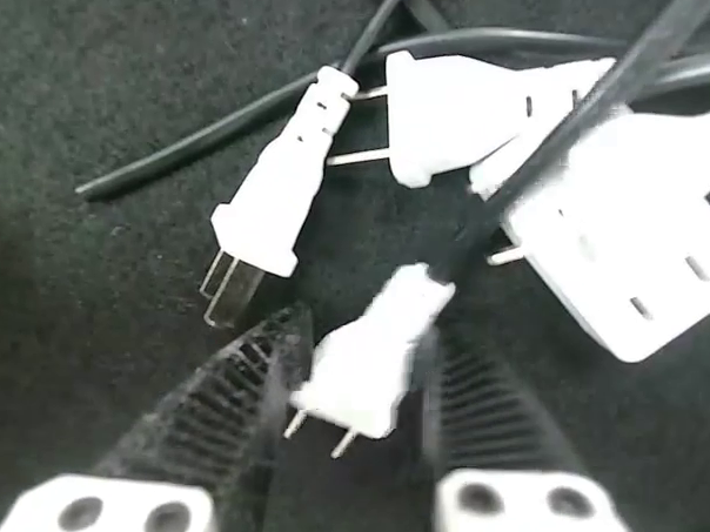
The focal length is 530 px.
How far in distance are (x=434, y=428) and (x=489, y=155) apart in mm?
48

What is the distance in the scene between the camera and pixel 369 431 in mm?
109

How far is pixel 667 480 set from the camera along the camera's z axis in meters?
0.130

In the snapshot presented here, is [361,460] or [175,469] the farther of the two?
[361,460]

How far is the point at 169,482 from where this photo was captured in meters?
0.081

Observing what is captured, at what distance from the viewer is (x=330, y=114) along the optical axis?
9.6 cm

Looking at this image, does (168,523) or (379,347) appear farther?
(379,347)

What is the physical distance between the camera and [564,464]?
81 mm

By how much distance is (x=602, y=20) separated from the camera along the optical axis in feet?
0.334

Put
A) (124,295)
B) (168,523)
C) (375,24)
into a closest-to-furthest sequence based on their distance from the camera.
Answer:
(168,523) < (375,24) < (124,295)

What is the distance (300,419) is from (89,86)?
8.4cm

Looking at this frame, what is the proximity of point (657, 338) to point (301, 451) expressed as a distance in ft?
0.262

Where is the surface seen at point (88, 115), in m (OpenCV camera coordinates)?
(-0.053, -0.030, 0.106)

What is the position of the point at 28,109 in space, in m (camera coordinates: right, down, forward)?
(-0.065, -0.031, 0.106)

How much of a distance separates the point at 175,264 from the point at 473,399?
67 millimetres

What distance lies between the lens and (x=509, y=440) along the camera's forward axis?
0.284ft

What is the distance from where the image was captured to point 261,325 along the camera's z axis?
0.114m
